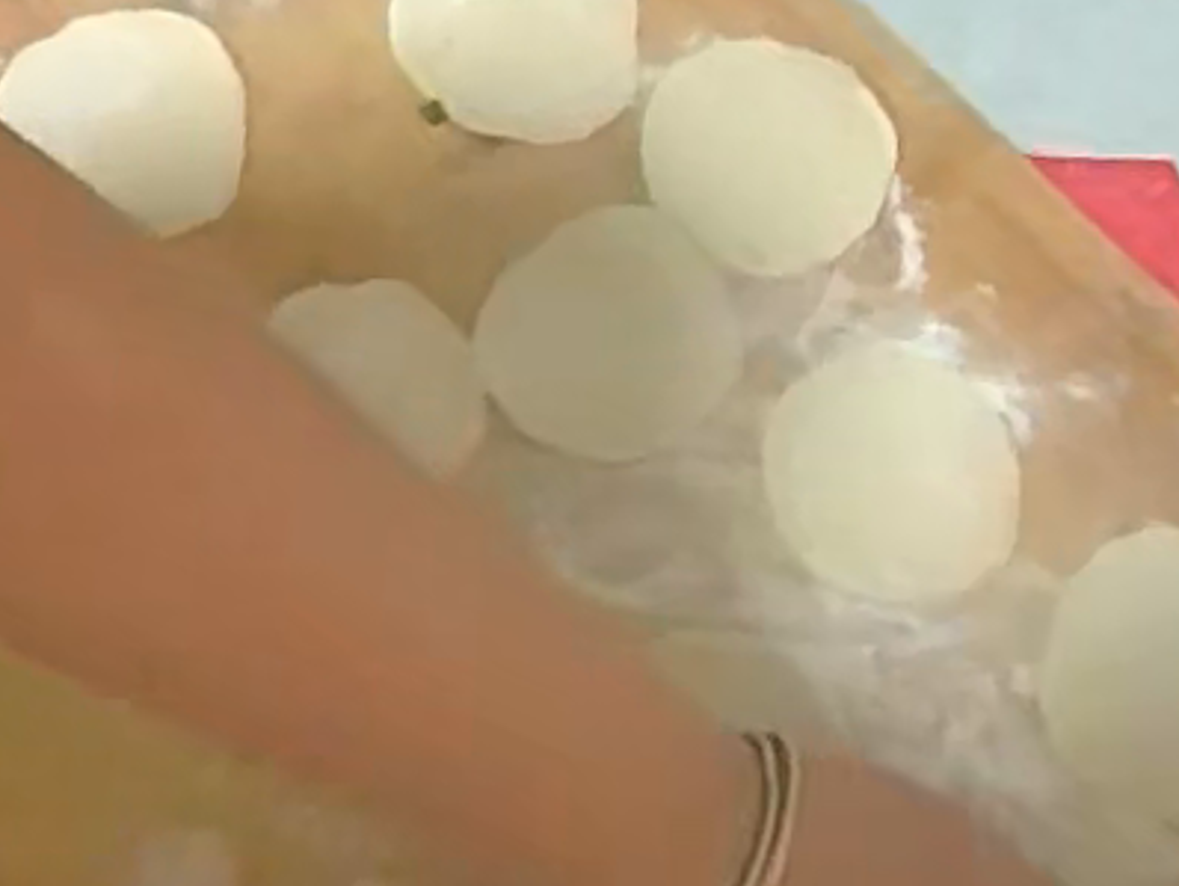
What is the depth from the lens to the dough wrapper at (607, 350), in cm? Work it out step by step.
Opposite edges: (472, 334), (741, 334)
Actual size parallel to the image plane ≈ 7.2 cm
Size in pixels = 741 - 472 = 269 px
Focal length ≈ 1790 px
Depth = focal length * actual size / size in pixels = 1790 * 7.2 / 269 = 47.9 cm
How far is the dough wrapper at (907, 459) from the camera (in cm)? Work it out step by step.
Opposite edges: (891, 340), (891, 609)
Actual size parallel to the image plane ≈ 7.1 cm
Size in pixels = 609 - 340 = 269 px
Depth = focal length * actual size / size in pixels = 1790 * 7.1 / 269 = 47.2 cm
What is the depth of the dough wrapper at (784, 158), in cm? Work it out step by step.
Opposite edges: (639, 158), (898, 158)
Actual size parallel to the image plane ≈ 7.2 cm
Size in pixels = 898 - 639 = 259 px
Depth = focal length * actual size / size in pixels = 1790 * 7.2 / 259 = 49.8 cm
